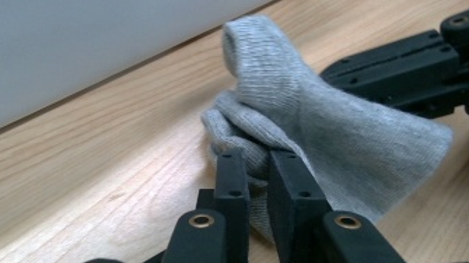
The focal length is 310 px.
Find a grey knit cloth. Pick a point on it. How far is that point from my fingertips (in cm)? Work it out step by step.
Where the fingertips would meet: at (252, 177), depth ≈ 11.4 cm
Grey knit cloth: at (370, 147), depth ≈ 9.0 cm
Ahead = object depth - fingertip depth = 9.0 - 11.4 = -2.4 cm
Right of the fingertips ≈ 3.3 cm
Down from the fingertips ≈ -1.0 cm
Straight-line distance = √(ahead² + right² + down²) = √((-2.4)² + 3.3² + (-1.0)²) = 4.2 cm
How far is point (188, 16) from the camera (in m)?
0.157
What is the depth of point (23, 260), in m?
0.100
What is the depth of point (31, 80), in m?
0.118
